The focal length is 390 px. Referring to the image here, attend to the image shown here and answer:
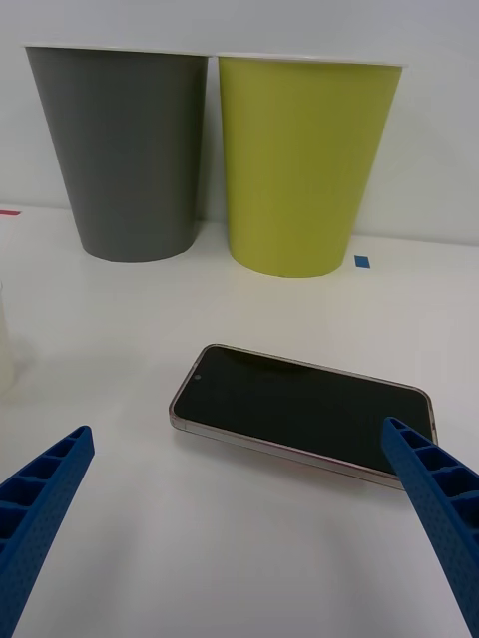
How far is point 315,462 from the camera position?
221mm

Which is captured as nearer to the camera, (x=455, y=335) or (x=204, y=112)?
(x=455, y=335)

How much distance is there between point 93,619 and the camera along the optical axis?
0.182 m

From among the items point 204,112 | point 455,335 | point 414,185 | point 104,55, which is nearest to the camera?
point 104,55

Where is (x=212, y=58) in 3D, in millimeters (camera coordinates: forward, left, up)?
(509, 34, 344)

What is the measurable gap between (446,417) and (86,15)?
629 millimetres

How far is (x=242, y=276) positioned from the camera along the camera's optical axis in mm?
482

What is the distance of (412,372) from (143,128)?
1.188 ft

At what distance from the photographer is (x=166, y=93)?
0.400 meters

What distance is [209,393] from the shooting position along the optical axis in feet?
0.845

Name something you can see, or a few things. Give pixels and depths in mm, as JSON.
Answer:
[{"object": "light green bin", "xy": [304, 160], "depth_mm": 399}, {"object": "gray bin", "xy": [124, 151], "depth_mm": 420}, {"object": "phone", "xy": [300, 399], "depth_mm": 257}]

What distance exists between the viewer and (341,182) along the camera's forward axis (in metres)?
0.421

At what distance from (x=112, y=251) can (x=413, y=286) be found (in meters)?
0.379

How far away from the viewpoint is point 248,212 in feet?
1.499

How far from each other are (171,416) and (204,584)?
90 millimetres

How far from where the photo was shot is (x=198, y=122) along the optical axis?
1.527 feet

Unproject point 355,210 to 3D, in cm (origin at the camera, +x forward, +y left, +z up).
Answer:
(47.3, -14.3, 13.2)

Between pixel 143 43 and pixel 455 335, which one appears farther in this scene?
pixel 143 43
